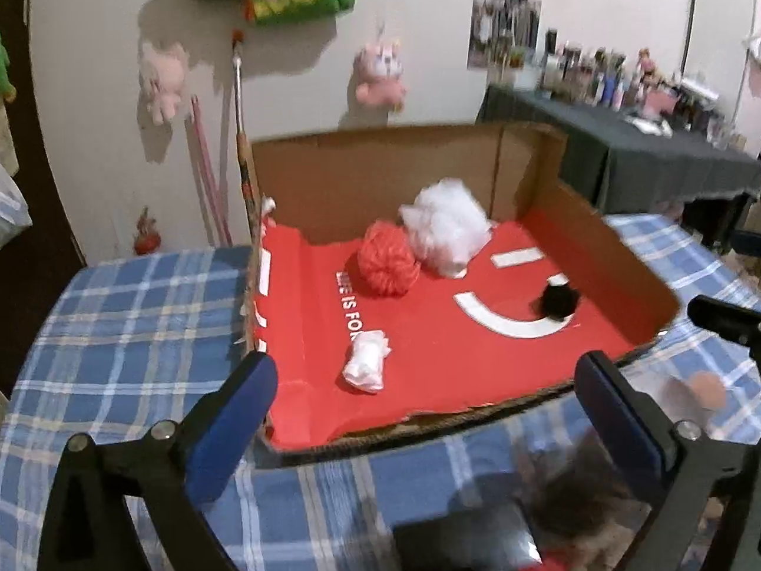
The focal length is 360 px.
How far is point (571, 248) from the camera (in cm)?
41.6
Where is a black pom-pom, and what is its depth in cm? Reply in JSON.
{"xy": [556, 301], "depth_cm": 33.8}
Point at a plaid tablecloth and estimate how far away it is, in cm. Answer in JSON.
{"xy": [129, 324], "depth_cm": 28.9}
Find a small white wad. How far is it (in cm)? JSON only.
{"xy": [364, 360], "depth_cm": 27.0}
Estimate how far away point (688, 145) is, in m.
0.98
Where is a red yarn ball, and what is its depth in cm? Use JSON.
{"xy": [387, 265], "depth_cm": 34.2}
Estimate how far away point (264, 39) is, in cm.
96.2
